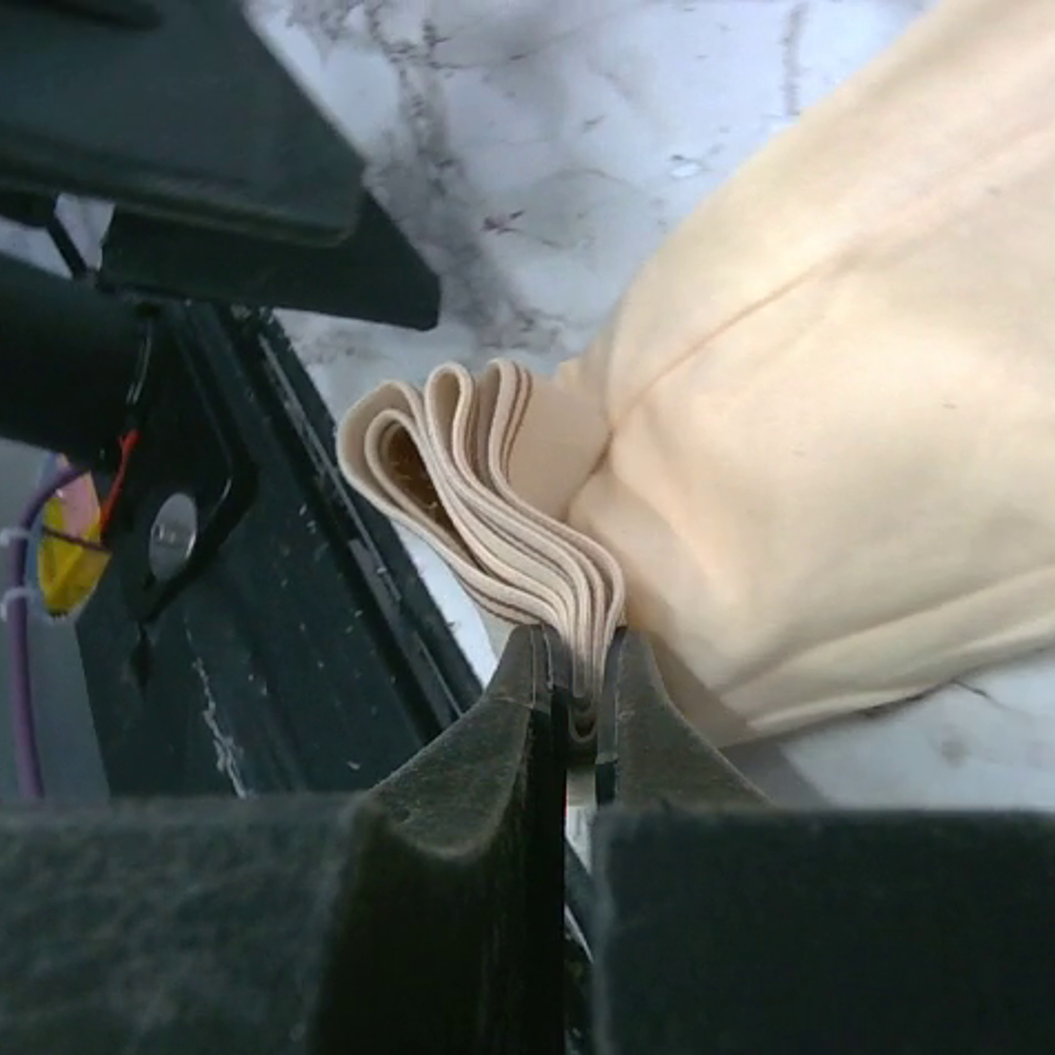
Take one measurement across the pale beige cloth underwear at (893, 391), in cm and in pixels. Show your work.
Actual size ≈ 9.4 cm
Edge pixels: (797, 126), (992, 660)
Apparent size = √((992 - 797)² + (660 - 126)²) = 568 px
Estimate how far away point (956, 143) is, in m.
0.133
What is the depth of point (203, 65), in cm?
12.0
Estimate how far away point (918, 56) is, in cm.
13.7
